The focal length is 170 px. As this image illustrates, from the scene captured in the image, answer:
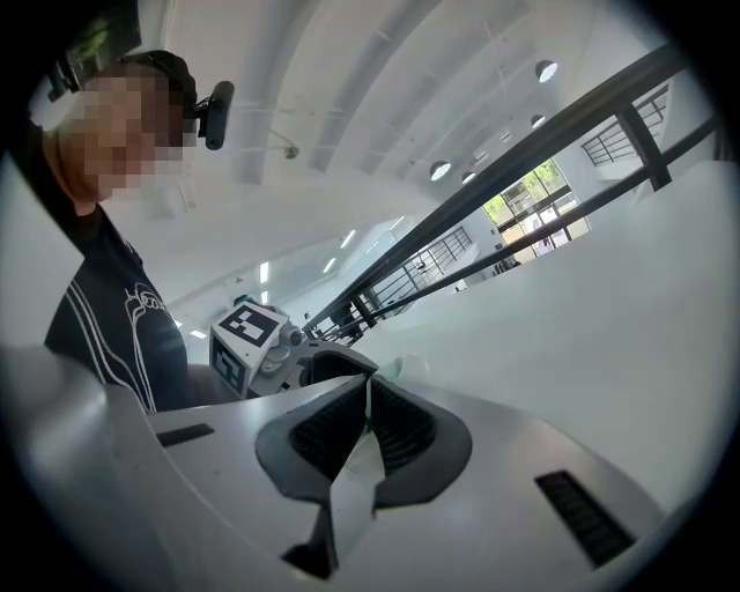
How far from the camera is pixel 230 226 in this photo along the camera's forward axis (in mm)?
2518

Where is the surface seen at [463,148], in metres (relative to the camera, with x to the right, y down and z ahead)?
(3.613, -5.635, 5.195)

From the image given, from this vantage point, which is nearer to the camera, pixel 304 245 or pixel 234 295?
pixel 304 245

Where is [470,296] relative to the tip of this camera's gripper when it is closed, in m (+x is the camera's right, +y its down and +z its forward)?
(0.314, -0.041, 0.391)

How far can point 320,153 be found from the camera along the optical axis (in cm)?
337.0

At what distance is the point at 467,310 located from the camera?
1.406 ft

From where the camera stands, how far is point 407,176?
6.151 m

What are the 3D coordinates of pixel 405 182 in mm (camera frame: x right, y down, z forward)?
(1366, -4360, 6151)

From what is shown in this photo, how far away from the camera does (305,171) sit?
3.585 meters

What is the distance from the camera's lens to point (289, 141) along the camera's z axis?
8.001ft

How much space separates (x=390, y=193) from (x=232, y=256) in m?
4.947

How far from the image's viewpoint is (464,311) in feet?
1.438

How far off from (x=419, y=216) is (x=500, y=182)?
6.894 m

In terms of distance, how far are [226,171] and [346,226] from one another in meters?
2.770

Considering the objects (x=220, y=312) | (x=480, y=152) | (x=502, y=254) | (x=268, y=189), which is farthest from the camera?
(x=220, y=312)

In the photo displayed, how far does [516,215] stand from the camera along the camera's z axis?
5.856 m

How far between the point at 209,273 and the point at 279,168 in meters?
2.556

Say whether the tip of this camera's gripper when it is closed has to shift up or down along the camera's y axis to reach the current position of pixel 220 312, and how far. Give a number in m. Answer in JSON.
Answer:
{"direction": "down", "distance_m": 0.820}

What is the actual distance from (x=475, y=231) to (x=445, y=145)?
4095 millimetres

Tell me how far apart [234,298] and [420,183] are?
30.531ft

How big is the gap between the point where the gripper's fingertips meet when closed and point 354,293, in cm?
117.5

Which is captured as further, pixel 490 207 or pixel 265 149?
pixel 490 207

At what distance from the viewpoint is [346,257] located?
8.151 m

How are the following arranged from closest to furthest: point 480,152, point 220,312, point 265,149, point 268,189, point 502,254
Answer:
point 502,254, point 265,149, point 268,189, point 480,152, point 220,312

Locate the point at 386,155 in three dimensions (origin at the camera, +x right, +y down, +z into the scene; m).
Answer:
(0.490, -4.158, 4.486)

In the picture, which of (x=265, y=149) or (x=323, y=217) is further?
(x=323, y=217)

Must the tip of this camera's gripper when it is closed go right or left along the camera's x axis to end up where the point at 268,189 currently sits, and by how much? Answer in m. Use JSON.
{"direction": "left", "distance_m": 2.146}
